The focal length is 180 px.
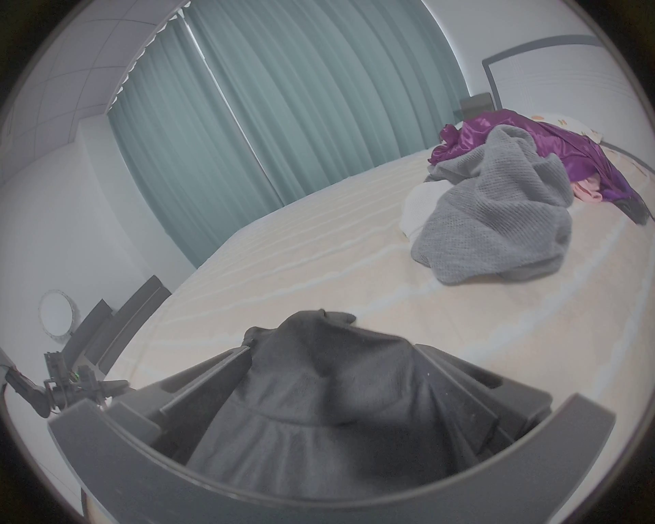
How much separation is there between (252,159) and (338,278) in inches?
58.09

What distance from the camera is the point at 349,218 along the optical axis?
0.397 m

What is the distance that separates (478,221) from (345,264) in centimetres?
17.3

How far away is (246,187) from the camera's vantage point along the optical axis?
140.5 centimetres

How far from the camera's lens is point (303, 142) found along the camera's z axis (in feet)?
3.722

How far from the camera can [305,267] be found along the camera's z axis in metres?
0.299

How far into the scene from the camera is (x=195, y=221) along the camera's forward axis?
5.462 ft

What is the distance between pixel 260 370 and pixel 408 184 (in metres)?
0.495

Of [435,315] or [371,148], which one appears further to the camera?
[371,148]

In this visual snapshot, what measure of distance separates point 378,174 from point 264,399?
0.791 m

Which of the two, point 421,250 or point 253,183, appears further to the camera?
point 253,183

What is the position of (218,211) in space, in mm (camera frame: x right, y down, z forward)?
(-1102, -507, 1574)

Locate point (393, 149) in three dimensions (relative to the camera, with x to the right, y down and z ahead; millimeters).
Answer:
(480, -814, 1101)

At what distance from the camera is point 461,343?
0.103m

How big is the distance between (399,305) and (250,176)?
1.589 meters

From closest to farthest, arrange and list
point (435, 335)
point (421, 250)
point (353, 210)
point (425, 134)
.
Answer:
point (435, 335) < point (421, 250) < point (353, 210) < point (425, 134)

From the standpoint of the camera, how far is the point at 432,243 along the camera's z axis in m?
0.162

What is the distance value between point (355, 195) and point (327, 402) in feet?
1.739

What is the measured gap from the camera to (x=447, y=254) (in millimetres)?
143

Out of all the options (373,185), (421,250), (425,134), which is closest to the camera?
(421,250)

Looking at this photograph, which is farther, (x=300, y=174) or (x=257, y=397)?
(x=300, y=174)

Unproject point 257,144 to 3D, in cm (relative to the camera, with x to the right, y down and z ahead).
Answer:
(-54.6, -91.9, 116.8)

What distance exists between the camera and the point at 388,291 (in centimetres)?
17.8
